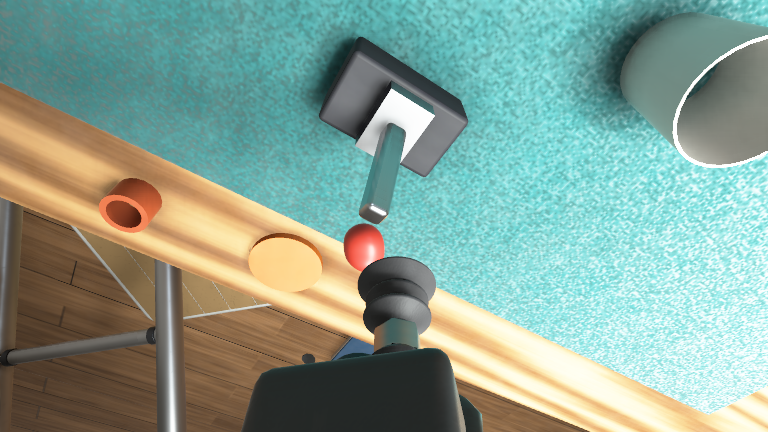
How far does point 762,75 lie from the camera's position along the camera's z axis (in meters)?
0.292

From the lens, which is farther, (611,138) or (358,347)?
(358,347)

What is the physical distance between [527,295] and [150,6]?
1.481ft

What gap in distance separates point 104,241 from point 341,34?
4.069 feet

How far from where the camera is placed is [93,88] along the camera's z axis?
347mm

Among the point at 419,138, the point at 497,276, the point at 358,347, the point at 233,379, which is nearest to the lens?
the point at 419,138

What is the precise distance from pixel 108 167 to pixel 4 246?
2.765 feet

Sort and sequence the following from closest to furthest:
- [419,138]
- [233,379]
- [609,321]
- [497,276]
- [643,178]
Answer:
[419,138] → [643,178] → [497,276] → [609,321] → [233,379]

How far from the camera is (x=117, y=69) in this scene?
33.7 centimetres

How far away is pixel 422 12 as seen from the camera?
1.018ft

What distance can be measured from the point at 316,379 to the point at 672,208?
1.488ft

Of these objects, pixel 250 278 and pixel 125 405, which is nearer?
pixel 250 278

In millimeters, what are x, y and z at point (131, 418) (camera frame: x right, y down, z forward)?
(-1265, 1014, 2104)

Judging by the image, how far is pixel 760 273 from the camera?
0.458 meters

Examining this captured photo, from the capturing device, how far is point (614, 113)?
13.93 inches

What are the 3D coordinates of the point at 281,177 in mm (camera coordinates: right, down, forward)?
(-96, -36, 394)

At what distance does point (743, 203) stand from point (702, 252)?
0.208 feet

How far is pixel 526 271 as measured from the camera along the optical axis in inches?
18.13

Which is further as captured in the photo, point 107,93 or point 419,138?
point 107,93

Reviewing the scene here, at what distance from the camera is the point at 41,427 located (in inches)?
85.32

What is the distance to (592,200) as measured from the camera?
0.405m

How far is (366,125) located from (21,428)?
2888 millimetres

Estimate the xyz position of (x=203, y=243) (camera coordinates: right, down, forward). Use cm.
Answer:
(-19.5, 3.0, 45.3)
